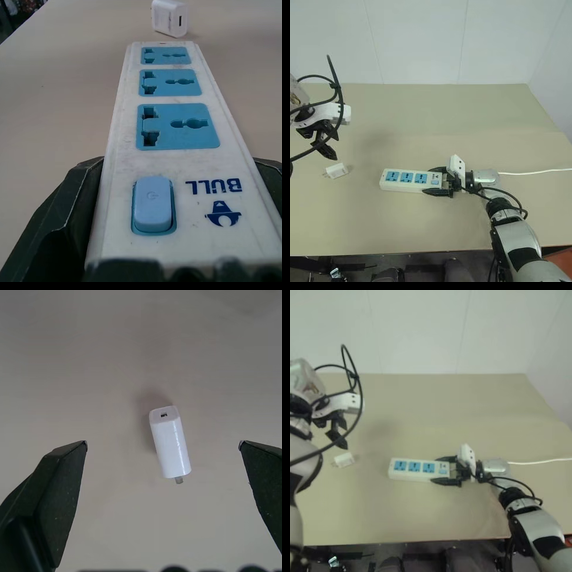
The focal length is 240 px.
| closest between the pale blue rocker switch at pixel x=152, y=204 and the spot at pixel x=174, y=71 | the pale blue rocker switch at pixel x=152, y=204 |
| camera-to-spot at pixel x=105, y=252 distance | 0.062 m |
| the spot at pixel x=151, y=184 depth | 0.072 m |
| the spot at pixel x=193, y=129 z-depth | 0.096 m |
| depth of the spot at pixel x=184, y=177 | 0.077 m |
